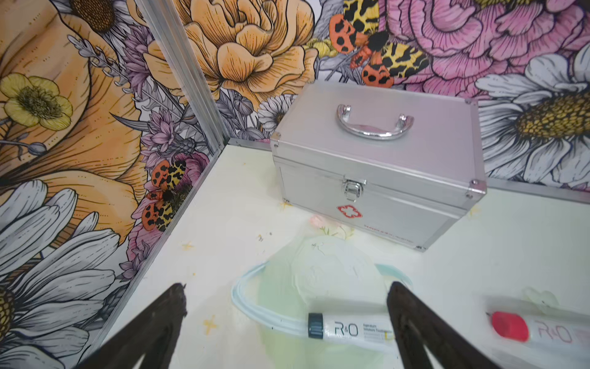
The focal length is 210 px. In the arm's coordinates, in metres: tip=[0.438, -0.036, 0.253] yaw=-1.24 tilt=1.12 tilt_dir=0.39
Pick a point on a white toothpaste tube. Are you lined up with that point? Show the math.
White toothpaste tube: at (363, 331)
Going straight down, the gripper lands at: (313, 330)
Error right in the picture: about 0.065 m
Error up in the picture: about -0.001 m
Picture right, in the arm's axes = (cos(yaw), sin(yaw)) = (cos(-1.24), sin(-1.24)) = (0.325, -0.946)
Picture up, in the arm's axes = (-sin(yaw), cos(yaw)) = (0.946, 0.325)
Move = error right * picture right + error up * picture up = 0.065 * (0.325, -0.946) + (-0.001) * (0.946, 0.325) = (0.020, -0.062) m
Target = tip + move = (0.438, -0.036) + (0.020, -0.062) = (0.458, -0.098) m
Distance to move = sqrt(0.020^2 + (-0.062)^2) = 0.065 m
Lined up (within 0.02 m)? 0.065 >= 0.02, so no
